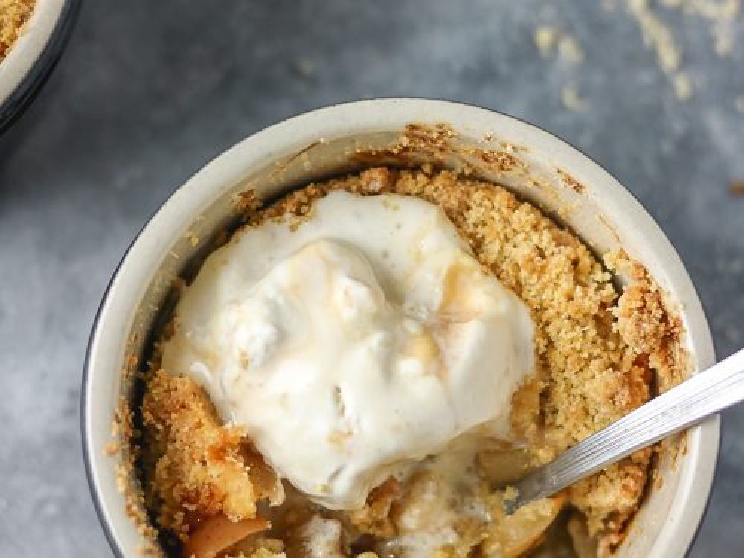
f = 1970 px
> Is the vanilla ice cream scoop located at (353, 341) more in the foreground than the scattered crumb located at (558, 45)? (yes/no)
yes
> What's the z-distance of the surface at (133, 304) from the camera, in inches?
12.2 inches
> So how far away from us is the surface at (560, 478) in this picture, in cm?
31.7 centimeters
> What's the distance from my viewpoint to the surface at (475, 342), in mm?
307 millimeters
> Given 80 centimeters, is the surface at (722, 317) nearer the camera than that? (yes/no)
yes
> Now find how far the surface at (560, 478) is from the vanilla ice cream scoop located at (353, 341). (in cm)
4.1 centimeters
